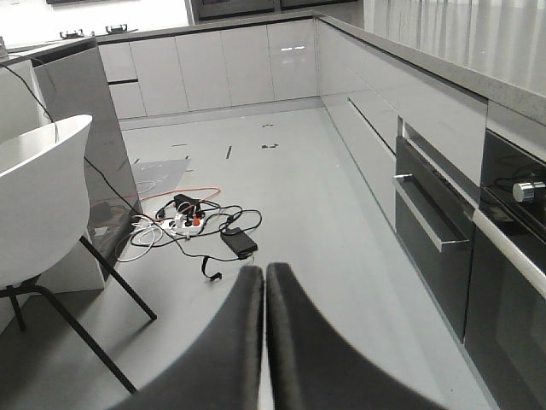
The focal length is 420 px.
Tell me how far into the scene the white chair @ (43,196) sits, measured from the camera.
Measured from the camera, the white chair @ (43,196) is 0.97 m away.
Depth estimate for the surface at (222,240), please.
In camera coordinates, the surface at (222,240) has a depth of 1.84 m.
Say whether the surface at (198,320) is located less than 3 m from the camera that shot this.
yep
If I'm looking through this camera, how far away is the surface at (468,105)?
The estimated depth of the surface at (468,105) from the camera is 0.87 m.
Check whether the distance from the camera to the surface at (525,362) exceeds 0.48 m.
yep
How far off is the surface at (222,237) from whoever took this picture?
In this image, the depth of the surface at (222,237) is roughly 1.85 m.
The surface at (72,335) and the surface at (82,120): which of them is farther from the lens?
Between the surface at (72,335) and the surface at (82,120), the more distant from the lens is the surface at (72,335).
